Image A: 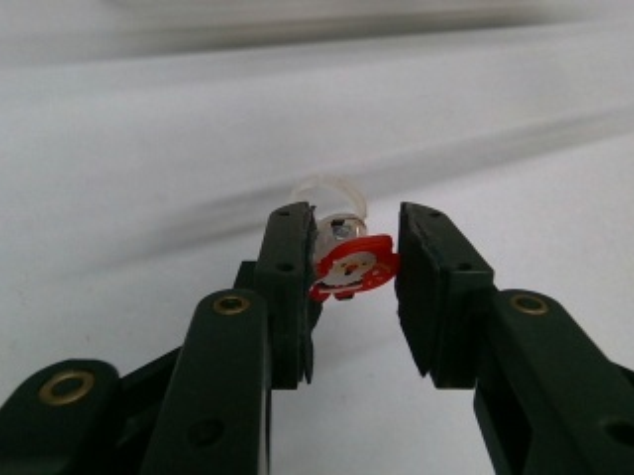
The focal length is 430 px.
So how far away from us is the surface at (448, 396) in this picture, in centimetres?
14.7 cm
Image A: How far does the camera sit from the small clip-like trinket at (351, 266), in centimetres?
9.8 cm
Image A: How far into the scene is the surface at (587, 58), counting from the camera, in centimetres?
23.1 cm
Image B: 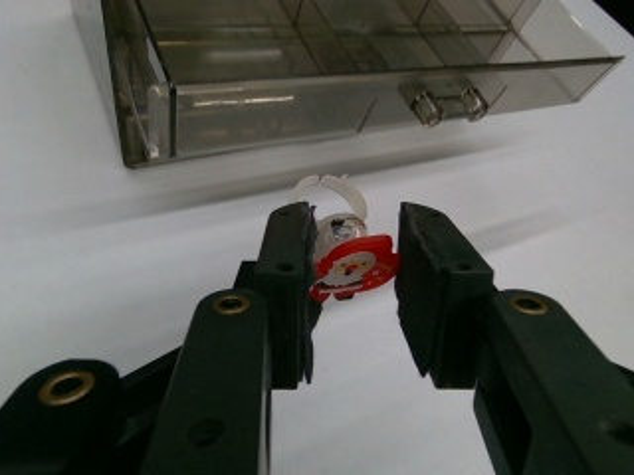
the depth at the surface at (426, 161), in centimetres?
27.7 cm
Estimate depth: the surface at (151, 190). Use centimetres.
21.0 cm
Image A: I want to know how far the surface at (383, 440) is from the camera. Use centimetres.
13.6 cm
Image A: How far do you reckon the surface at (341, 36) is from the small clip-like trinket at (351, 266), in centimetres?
12.3 cm
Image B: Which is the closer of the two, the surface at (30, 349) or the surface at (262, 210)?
the surface at (30, 349)
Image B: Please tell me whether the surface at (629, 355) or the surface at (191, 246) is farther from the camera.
the surface at (629, 355)
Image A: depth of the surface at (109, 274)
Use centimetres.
12.5 cm
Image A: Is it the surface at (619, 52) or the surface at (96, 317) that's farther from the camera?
the surface at (619, 52)
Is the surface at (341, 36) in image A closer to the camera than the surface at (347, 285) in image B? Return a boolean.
false
